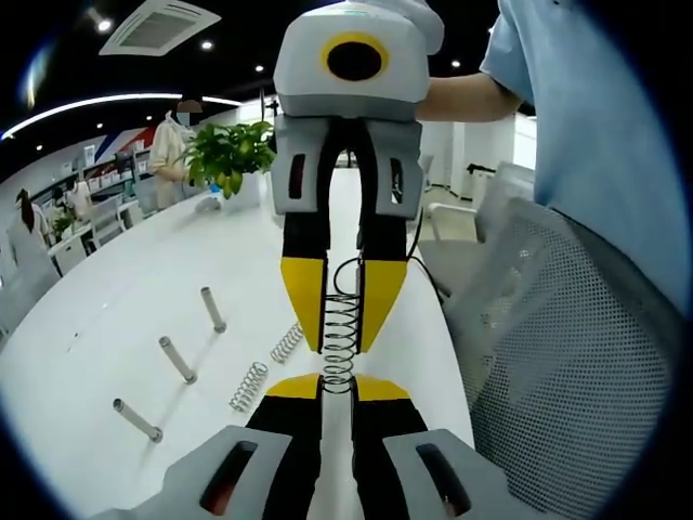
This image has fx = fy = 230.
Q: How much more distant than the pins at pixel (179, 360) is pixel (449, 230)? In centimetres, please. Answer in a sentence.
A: The extra depth of pixel (449, 230) over the pins at pixel (179, 360) is 226.1 cm.
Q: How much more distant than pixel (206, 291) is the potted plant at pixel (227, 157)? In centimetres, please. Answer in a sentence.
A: The extra depth of the potted plant at pixel (227, 157) over pixel (206, 291) is 36.4 cm.
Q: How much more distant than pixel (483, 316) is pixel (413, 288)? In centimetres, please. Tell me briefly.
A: The extra depth of pixel (413, 288) over pixel (483, 316) is 8.8 cm.
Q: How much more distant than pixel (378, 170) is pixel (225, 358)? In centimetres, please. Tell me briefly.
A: The extra depth of pixel (225, 358) over pixel (378, 170) is 9.7 cm.
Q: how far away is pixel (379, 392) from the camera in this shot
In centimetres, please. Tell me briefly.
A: Pixel (379, 392) appears at a camera distance of 8.3 cm.
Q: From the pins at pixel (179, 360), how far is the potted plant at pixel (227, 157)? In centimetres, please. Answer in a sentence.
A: Between the pins at pixel (179, 360) and the potted plant at pixel (227, 157), the distance is 62.6 cm.
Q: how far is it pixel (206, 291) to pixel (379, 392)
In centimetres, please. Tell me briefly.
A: Going straight from pixel (206, 291) to pixel (379, 392) covers 20.7 cm.
